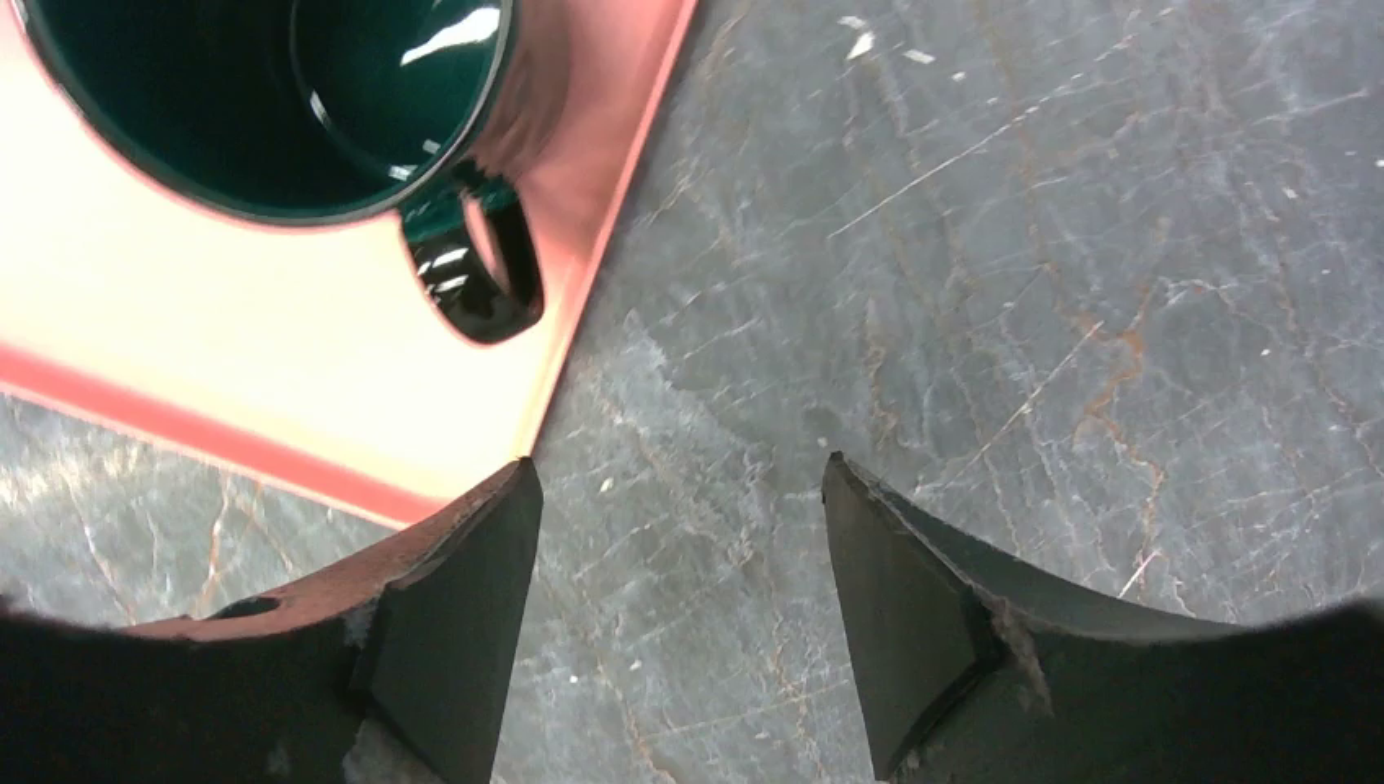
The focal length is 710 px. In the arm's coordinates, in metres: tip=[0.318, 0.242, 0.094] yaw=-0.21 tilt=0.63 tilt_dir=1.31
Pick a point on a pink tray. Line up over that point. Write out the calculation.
Pink tray: pixel (247, 342)
Where the gripper would land: (675, 379)
Gap right in the picture ≈ -0.137 m
Gap up in the picture ≈ 0.014 m
Picture right, in the arm's axes = (cos(yaw), sin(yaw)) = (cos(-0.21), sin(-0.21)) = (0.978, -0.208)
Picture up, in the arm's axes = (-sin(yaw), cos(yaw)) = (0.208, 0.978)
Move = gap right × picture right + gap up × picture up = -0.137 × (0.978, -0.208) + 0.014 × (0.208, 0.978) = (-0.131, 0.042) m
New position = tip + move = (0.318, 0.242) + (-0.131, 0.042) = (0.187, 0.284) m
Distance to move = √((-0.131)² + 0.042²) = 0.138 m
Lined up before moving (within 0.02 m)? 0.138 ≥ 0.02, so no
